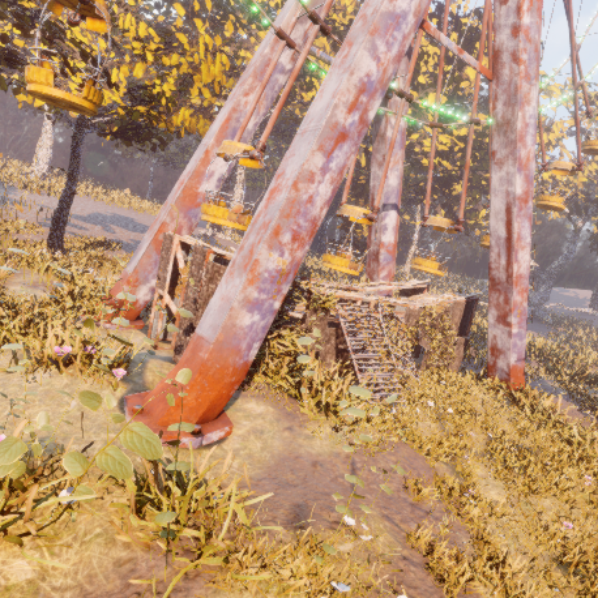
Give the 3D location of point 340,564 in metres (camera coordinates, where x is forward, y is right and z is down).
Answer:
(6.36, 0.63, 4.07)

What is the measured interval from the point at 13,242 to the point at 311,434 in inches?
767

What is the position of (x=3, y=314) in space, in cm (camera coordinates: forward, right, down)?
(1211, -852, 44)

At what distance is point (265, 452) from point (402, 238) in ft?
217

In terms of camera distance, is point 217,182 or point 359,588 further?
point 217,182

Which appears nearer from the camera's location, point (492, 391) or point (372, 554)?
point (372, 554)

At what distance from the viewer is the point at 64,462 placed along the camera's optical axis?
5682 mm

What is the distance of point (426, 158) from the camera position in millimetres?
44919

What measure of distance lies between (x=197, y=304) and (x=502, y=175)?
12622mm

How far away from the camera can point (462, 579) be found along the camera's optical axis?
6.64 m

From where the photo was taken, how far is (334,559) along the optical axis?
21.1ft

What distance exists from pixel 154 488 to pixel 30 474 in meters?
1.79

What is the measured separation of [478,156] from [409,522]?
43712 millimetres

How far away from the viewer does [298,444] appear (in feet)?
33.7

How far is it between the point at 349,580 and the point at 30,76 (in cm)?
1246

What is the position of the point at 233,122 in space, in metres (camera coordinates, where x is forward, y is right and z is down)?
(16.30, -2.55, -6.86)

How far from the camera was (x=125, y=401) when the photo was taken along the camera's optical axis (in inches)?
395

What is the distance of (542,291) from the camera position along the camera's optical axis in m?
58.7

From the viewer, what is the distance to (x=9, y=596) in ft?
17.1

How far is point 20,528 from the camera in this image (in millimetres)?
5813

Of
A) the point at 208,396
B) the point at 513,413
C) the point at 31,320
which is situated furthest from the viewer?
the point at 513,413

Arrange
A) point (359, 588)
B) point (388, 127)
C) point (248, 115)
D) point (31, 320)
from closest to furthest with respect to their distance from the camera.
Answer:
point (359, 588), point (31, 320), point (248, 115), point (388, 127)

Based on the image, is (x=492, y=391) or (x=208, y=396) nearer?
(x=208, y=396)
